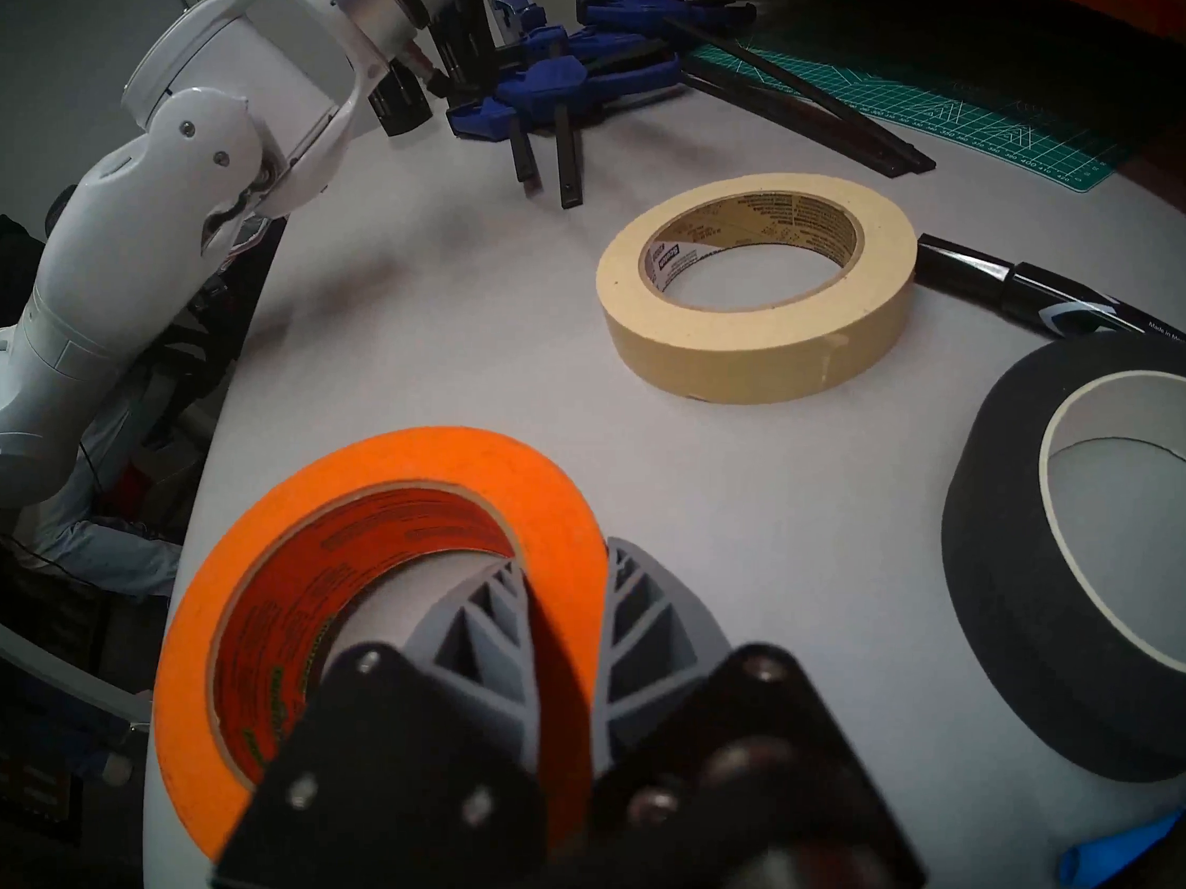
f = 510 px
**Question:** The cream tape roll at <761, 355> or the black tape roll at <1038, 632>: which one is farther away from the camera?
**Answer:** the cream tape roll

**Question:** Teleop here, how wide is the cream tape roll at <761, 355> so I can set the jaws? Measure in cm.
**Answer:** 10.5 centimetres

**Question:** How far does the black marker at <1038, 296> lie from the point of view of this shot? Measure in cm.
**Answer:** 13.9 centimetres

**Question:** i need the depth for the wide orange tape roll at <371, 464>
Measure in cm.
**Answer:** 14.8 centimetres

